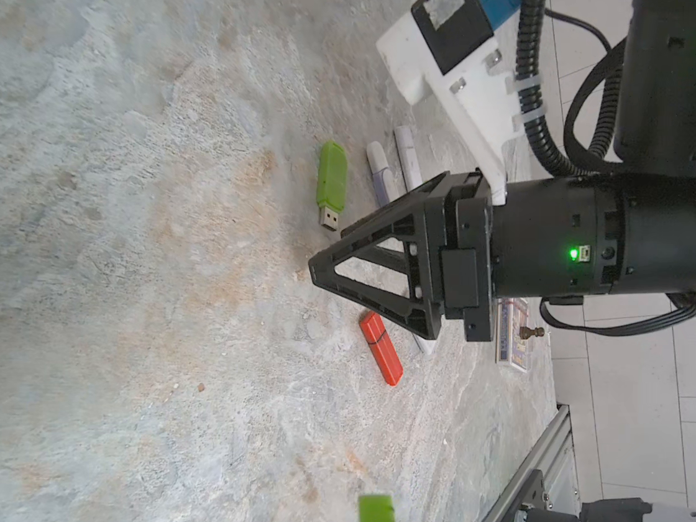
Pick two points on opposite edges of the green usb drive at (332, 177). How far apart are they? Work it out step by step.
True size ≈ 5.4 cm
Opposite edges: (328, 229), (335, 142)
Size in pixels = √((335 - 328)² + (229 - 142)²) = 87 px
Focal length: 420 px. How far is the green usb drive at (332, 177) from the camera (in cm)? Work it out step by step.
Distance = focal length · true size / size in pixels = 420 · 5.4 / 87 = 26.1 cm
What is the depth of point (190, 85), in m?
0.196
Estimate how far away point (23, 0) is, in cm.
14.7
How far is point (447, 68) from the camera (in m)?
0.192
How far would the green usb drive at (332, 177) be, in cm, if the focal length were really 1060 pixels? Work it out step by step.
Distance = focal length · true size / size in pixels = 1060 · 5.4 / 87 = 65.8 cm
